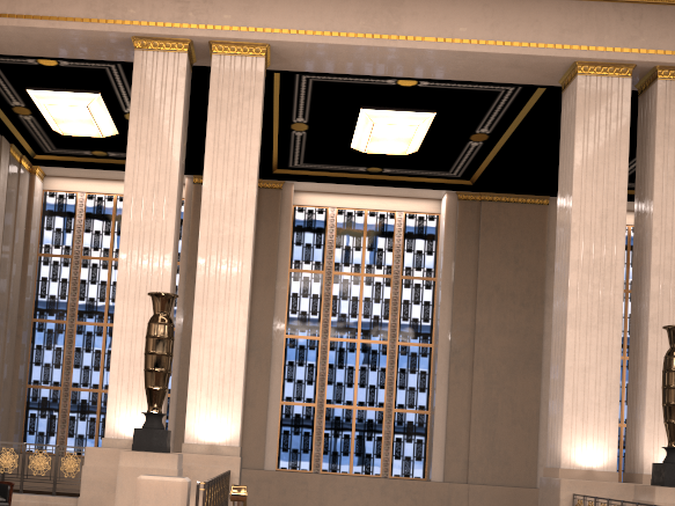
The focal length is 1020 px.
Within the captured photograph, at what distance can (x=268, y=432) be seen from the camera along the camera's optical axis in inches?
764

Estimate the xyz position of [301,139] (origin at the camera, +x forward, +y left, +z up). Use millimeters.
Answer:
(18149, 642, 1959)

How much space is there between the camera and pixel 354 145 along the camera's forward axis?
1808cm

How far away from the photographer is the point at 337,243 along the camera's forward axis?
20.8 metres

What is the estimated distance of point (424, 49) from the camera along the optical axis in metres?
13.7

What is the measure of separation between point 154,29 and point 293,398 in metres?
8.94

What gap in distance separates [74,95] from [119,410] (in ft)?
19.1

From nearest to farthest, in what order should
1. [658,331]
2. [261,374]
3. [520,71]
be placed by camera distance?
1. [658,331]
2. [520,71]
3. [261,374]

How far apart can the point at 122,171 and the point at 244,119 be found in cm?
729

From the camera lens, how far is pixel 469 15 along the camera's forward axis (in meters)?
13.8

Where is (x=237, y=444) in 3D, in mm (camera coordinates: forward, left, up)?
(12704, 1254, -2412)

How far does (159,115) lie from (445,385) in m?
8.88

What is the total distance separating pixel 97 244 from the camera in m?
20.5

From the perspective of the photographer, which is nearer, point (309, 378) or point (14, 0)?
point (14, 0)

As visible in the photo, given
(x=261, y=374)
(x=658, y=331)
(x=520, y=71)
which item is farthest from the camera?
(x=261, y=374)

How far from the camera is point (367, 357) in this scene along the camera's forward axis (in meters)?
20.4

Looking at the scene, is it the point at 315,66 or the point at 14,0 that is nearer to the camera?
the point at 14,0

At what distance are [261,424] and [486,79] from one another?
8170mm

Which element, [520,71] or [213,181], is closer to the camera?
[213,181]

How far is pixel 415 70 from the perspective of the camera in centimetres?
1440

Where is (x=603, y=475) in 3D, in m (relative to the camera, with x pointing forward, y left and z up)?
(12.92, -3.34, -2.80)

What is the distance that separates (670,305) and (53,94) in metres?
9.65

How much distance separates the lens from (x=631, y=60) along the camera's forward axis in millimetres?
13840
